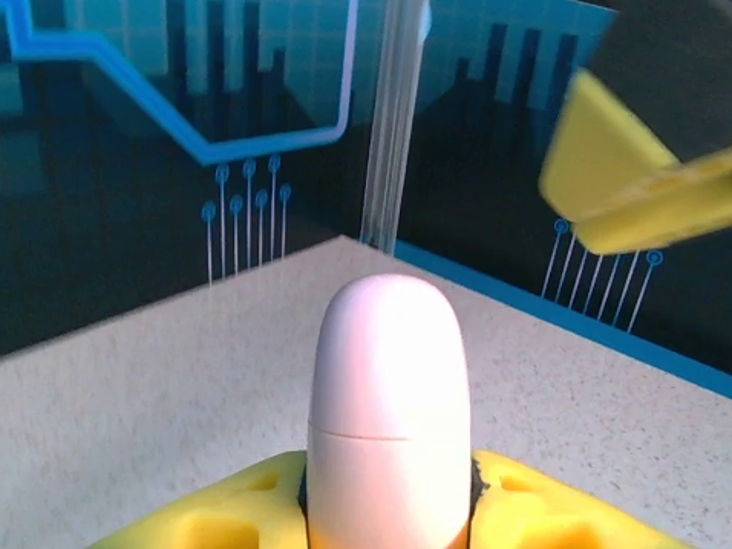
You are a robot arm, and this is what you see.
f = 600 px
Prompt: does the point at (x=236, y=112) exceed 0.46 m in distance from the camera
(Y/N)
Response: Y

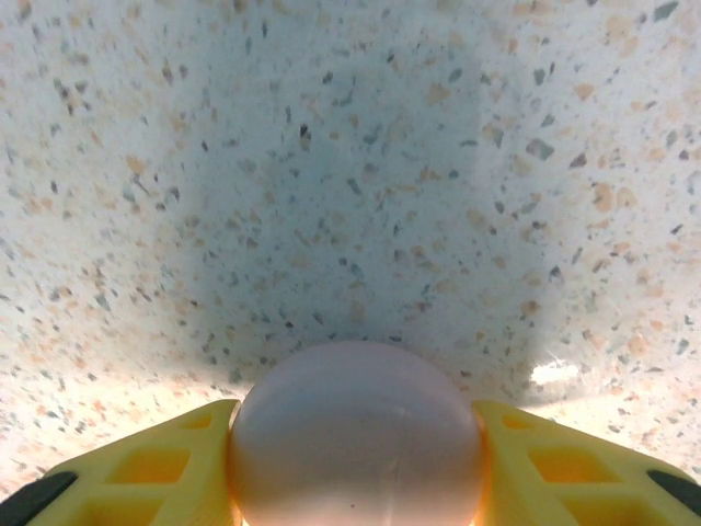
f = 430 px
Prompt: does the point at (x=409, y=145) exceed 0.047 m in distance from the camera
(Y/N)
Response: Y

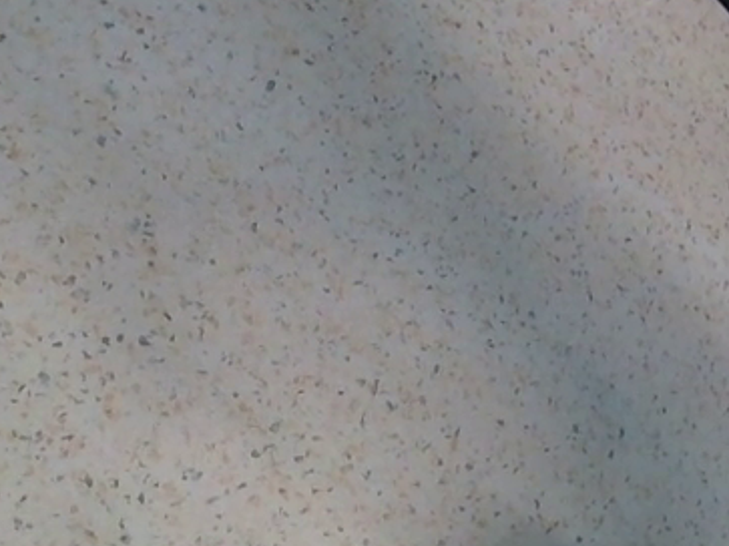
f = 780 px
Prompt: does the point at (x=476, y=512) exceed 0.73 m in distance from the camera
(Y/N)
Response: N

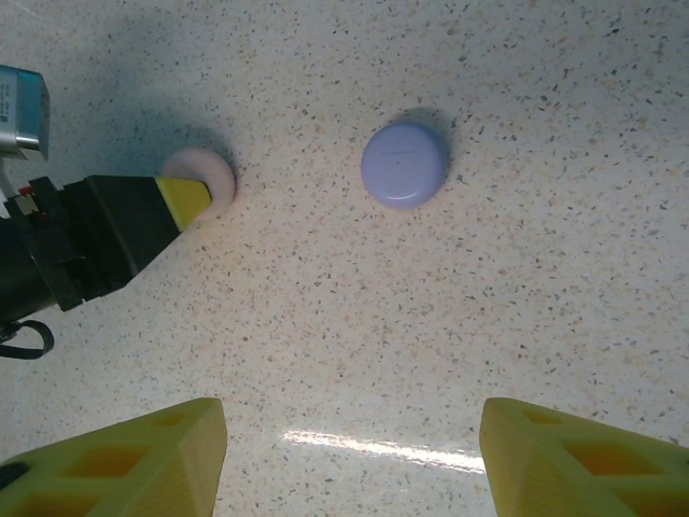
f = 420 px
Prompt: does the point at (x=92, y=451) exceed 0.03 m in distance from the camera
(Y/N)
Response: Y

